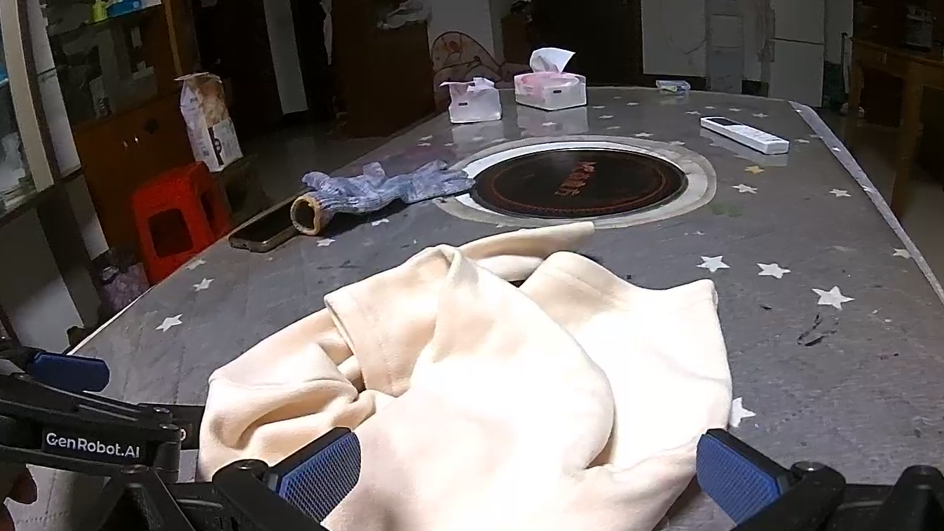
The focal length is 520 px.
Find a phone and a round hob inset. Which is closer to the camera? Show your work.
Phone: pixel (268, 228), depth: about 49.1 cm
Round hob inset: pixel (568, 183), depth: about 55.7 cm
Compare the depths: 49.1 < 55.7
Closer: phone
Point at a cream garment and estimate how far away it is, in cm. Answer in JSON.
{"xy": [529, 427], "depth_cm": 22.2}
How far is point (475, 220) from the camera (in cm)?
47.9
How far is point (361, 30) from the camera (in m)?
3.360
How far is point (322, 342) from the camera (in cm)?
24.9
